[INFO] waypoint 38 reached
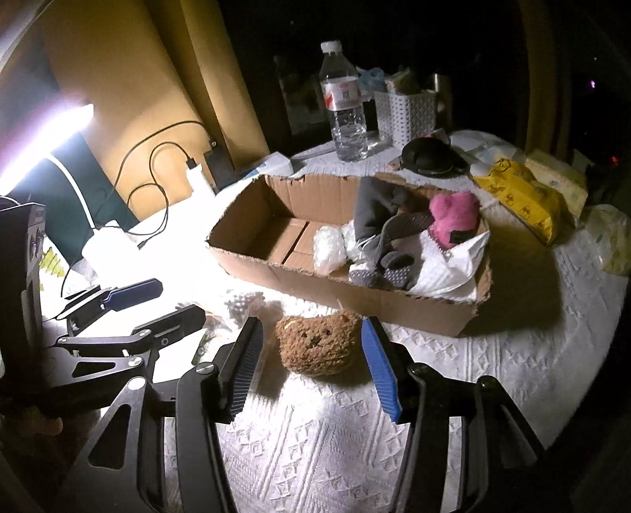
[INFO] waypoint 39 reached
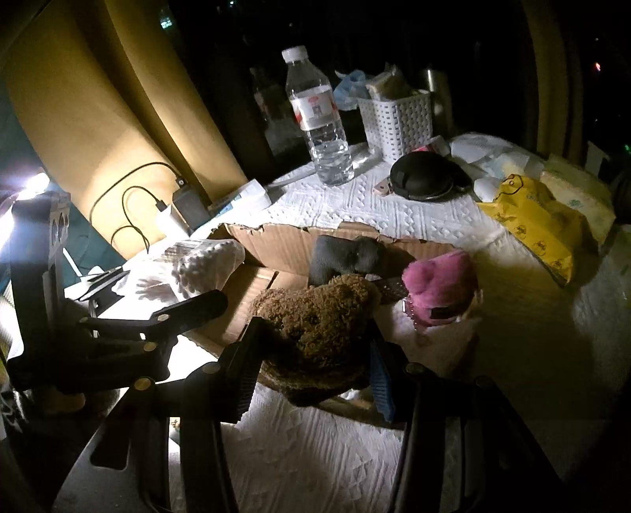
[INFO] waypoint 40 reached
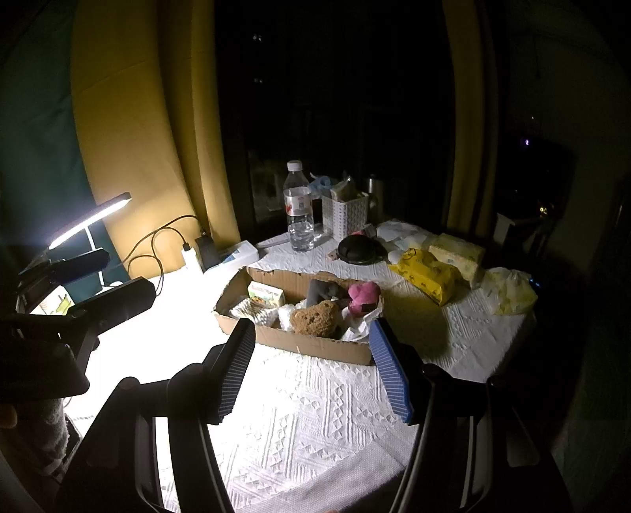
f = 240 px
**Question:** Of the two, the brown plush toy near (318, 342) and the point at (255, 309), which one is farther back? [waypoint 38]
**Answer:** the point at (255, 309)

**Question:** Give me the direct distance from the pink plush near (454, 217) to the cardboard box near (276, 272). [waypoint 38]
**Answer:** around 0.164 m

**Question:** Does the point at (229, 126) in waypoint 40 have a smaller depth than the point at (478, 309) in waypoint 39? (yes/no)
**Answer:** no

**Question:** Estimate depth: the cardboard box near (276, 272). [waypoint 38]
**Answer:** around 0.206 m

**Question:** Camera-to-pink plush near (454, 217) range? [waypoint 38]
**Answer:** around 0.186 m

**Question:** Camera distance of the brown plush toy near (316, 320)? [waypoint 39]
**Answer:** around 0.109 m

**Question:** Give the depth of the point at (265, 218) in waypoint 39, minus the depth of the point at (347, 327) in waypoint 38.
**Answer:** 0.184 m

